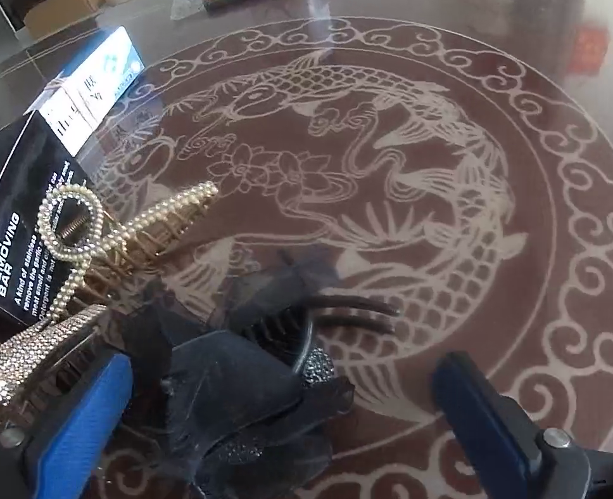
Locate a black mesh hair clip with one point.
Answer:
[249,413]

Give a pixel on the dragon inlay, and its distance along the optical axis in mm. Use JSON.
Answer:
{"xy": [401, 165], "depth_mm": 166}

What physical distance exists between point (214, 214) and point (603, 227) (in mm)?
173

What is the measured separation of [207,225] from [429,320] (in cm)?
9.9

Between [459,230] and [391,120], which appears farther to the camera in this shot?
[391,120]

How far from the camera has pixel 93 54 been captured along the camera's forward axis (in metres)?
0.202

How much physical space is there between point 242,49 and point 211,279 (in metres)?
0.181

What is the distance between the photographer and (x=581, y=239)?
0.436 feet

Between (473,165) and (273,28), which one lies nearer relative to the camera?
(473,165)

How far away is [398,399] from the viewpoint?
115 millimetres

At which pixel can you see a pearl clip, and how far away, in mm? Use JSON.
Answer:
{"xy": [122, 229], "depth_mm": 137}

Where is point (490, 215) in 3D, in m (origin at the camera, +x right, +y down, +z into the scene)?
(0.075, -0.014, 0.146)

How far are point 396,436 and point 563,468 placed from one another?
60mm

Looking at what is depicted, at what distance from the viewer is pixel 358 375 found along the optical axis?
0.122 m

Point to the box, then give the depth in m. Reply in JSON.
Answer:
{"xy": [2, 229], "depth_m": 0.118}

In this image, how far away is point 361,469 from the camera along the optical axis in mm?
105

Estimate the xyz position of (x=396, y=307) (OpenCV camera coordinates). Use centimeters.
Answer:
(3.1, 2.0, 13.2)

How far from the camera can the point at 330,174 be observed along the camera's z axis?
0.554 feet

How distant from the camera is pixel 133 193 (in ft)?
0.601

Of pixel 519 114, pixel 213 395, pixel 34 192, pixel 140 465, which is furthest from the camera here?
pixel 519 114

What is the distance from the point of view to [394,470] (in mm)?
103
